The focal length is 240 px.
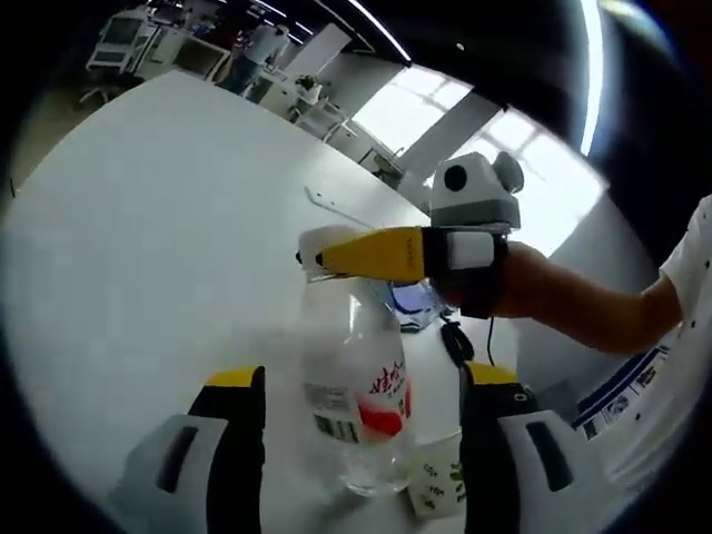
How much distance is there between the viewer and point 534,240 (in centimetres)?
201.0

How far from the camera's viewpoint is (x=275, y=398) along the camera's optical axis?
0.450 ft

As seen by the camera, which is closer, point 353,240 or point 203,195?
point 353,240

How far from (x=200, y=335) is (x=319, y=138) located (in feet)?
10.147

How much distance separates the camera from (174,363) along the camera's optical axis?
10.0 cm

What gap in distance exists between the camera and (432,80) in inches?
120.62

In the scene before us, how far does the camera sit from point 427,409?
239mm

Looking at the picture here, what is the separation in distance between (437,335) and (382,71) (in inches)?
214.49

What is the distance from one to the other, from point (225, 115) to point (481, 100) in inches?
140.07

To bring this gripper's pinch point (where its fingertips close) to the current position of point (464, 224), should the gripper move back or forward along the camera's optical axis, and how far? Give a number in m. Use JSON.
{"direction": "forward", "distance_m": 0.051}

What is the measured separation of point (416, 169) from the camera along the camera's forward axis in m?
2.996

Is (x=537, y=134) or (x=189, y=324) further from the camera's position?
(x=537, y=134)

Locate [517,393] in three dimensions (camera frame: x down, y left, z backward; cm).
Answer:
(4.8, -5.8, -6.3)

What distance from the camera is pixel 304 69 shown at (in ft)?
13.210

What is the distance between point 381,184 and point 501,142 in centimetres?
234.2

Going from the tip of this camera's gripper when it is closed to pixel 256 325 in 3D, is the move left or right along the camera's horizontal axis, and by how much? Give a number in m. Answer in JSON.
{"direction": "left", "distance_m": 0.083}

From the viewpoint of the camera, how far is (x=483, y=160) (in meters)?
0.160

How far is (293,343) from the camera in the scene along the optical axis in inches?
7.26

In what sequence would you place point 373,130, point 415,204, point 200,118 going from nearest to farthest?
point 200,118 → point 415,204 → point 373,130

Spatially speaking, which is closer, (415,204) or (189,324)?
(189,324)

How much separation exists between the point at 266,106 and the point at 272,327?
3149mm

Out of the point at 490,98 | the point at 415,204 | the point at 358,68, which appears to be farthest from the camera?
the point at 358,68

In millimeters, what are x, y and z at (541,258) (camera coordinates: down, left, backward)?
(-5, -162, -167)

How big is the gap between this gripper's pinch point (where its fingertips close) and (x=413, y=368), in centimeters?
19.1

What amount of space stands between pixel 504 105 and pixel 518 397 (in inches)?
145.07

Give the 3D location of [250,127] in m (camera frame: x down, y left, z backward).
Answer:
(-0.338, 0.276, -0.455)

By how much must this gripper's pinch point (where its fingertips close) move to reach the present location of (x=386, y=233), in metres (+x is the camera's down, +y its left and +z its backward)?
(-0.065, -0.014, 0.015)
